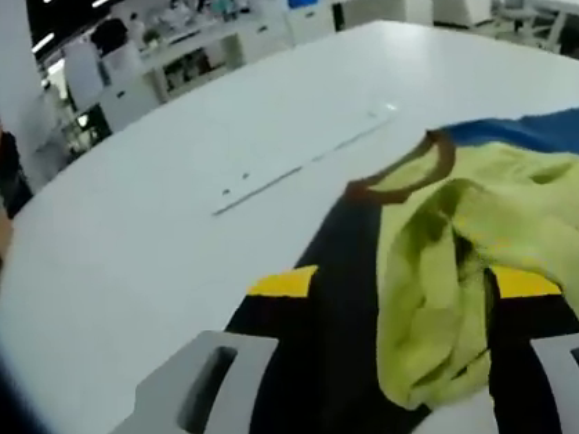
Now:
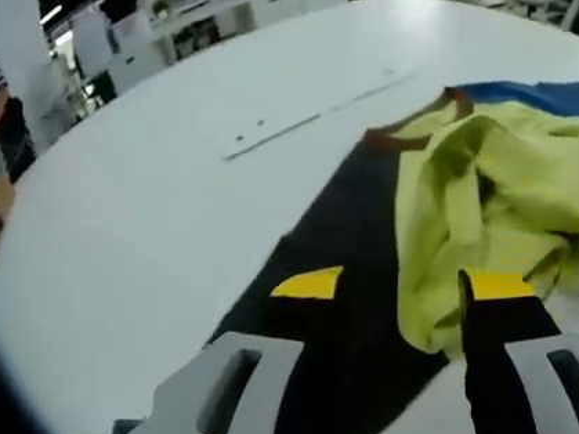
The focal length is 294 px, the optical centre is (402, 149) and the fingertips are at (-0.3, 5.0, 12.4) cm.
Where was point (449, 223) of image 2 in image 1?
[425, 288]
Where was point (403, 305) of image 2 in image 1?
[382, 362]
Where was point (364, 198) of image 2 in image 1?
[346, 253]
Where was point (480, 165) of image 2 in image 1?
[456, 226]
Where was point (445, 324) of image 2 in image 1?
[425, 380]
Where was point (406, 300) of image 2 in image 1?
[386, 358]
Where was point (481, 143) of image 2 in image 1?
[456, 206]
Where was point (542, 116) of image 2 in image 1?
[525, 157]
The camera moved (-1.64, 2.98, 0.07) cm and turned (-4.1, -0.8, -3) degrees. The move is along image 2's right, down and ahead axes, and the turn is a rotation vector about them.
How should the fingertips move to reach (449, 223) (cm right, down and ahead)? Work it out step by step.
Same point in image 1: (425, 288)
Lens distortion: too large to triangulate
Depth by eye ≈ 17.7 cm
Right of the camera ≈ 2.9 cm
Down from the camera ≈ 4.6 cm
Offset = (right, down, depth) - fingertips = (2.9, 4.6, 17.7) - (-0.3, 5.0, 12.4) = (3.2, -0.4, 5.3) cm
Is that point where the fingertips would close? no
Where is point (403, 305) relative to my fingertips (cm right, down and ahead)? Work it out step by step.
Same point in image 1: (382, 362)
Lens distortion: too large to triangulate
Depth by eye ≈ 15.7 cm
Right of the camera ≈ 0.0 cm
Down from the camera ≈ 9.2 cm
Offset = (right, down, depth) - fingertips = (0.0, 9.2, 15.7) - (-0.3, 5.0, 12.4) = (0.3, 4.2, 3.3) cm
Is that point where the fingertips would close? no
